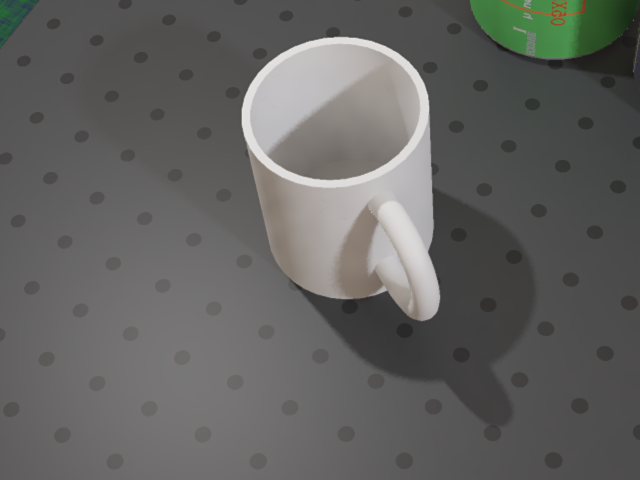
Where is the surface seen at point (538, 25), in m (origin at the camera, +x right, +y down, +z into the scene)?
(0.091, -0.089, 0.565)

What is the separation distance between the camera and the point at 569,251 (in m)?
0.536

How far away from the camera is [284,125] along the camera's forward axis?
1.731 ft

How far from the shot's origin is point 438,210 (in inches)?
21.71

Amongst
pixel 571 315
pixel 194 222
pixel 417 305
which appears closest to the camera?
pixel 417 305

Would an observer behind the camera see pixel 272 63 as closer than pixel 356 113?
Yes

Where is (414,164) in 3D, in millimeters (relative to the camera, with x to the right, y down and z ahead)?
(33, -27, 481)

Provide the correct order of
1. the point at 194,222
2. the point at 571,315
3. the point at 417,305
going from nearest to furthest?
the point at 417,305 → the point at 571,315 → the point at 194,222

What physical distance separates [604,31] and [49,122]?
0.790ft

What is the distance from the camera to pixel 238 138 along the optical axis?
0.580 meters

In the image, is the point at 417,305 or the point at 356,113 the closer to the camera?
the point at 417,305

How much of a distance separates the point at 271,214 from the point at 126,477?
0.363ft

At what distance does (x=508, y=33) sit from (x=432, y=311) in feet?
0.505

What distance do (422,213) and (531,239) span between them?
0.053 m

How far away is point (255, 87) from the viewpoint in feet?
1.621

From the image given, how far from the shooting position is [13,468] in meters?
0.508

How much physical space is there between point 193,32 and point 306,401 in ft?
0.629

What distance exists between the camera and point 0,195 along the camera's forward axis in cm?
57.5

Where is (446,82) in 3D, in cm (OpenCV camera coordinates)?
(5.4, -6.8, 58.6)

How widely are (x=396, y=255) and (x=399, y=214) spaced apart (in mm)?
49

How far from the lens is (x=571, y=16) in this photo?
55.8cm

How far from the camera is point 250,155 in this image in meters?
0.488

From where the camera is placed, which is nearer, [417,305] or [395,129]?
[417,305]
